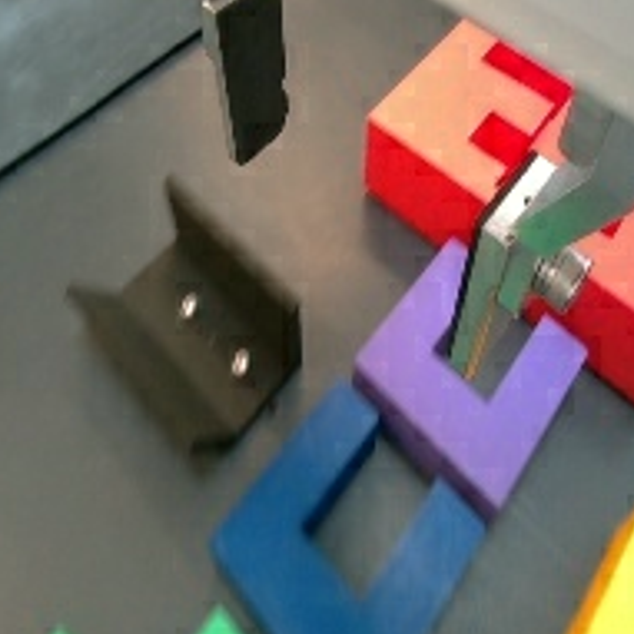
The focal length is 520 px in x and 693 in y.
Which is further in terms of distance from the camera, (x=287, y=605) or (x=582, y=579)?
(x=582, y=579)

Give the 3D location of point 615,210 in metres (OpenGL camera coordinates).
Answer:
(0.055, 0.015, -0.094)

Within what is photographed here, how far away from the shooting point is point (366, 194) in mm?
405

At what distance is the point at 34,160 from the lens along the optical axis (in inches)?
16.74

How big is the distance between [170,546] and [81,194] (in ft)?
0.76

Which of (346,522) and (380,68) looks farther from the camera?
(380,68)

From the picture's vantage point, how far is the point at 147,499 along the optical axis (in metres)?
0.30

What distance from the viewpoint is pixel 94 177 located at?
0.41 m

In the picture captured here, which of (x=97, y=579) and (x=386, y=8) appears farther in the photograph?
(x=386, y=8)

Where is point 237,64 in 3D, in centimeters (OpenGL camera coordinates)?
(-2.5, 6.0, -16.6)

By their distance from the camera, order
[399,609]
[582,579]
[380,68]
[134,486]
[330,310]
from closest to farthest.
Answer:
[399,609] < [582,579] < [134,486] < [330,310] < [380,68]

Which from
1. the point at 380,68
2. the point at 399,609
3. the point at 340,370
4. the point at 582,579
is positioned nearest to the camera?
the point at 399,609

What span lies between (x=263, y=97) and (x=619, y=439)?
10.42 inches

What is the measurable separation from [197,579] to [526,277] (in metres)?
0.22

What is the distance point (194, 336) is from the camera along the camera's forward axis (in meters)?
0.34

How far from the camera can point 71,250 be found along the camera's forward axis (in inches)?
15.03

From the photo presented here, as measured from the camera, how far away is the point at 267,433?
1.030 ft

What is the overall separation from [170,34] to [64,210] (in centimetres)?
16.8

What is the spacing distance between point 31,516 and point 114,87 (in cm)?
28.6

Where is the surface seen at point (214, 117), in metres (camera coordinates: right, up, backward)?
(-0.088, 0.128, -0.448)

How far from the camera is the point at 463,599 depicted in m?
0.27

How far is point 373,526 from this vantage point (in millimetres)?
287

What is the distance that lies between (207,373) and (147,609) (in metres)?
0.11
